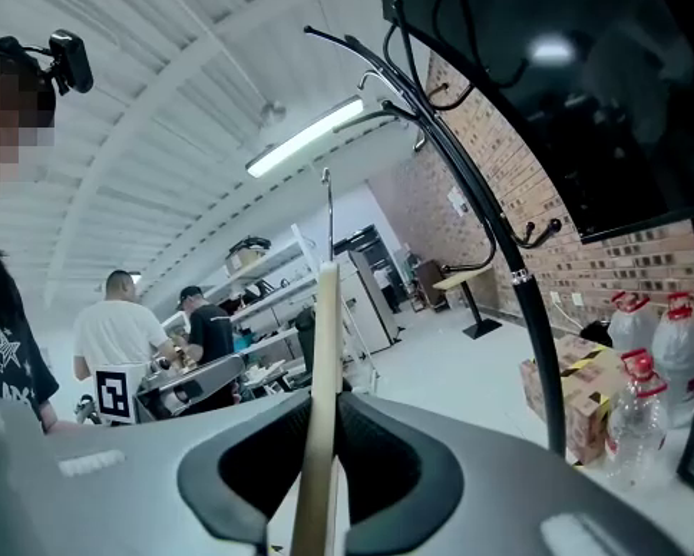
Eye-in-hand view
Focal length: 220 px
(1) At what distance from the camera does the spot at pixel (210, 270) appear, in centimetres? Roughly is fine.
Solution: 301 cm
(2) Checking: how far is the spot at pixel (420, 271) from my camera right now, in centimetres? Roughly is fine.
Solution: 369 cm
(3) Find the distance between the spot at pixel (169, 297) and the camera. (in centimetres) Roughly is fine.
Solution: 304 cm
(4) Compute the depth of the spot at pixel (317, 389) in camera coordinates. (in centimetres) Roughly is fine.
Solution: 10 cm
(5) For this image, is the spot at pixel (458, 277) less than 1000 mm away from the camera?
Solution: no
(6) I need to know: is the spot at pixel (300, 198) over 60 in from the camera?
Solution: yes
